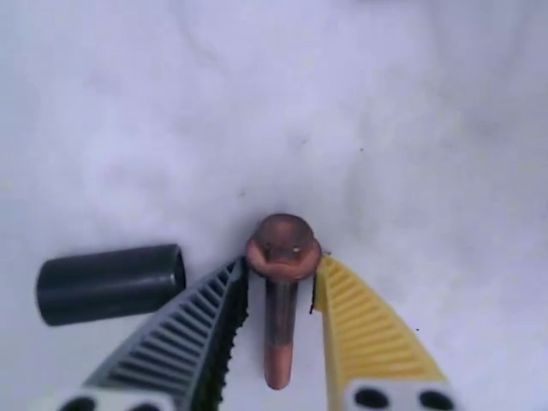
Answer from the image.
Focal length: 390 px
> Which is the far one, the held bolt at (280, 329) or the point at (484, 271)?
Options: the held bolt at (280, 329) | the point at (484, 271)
the point at (484, 271)
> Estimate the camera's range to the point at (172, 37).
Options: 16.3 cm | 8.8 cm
8.8 cm
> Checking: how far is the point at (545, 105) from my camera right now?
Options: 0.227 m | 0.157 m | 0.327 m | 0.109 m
0.109 m
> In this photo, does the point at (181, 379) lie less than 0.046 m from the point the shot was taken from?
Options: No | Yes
No
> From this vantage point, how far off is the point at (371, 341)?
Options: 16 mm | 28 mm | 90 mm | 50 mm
90 mm
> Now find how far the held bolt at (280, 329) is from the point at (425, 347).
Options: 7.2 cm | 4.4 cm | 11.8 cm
7.2 cm
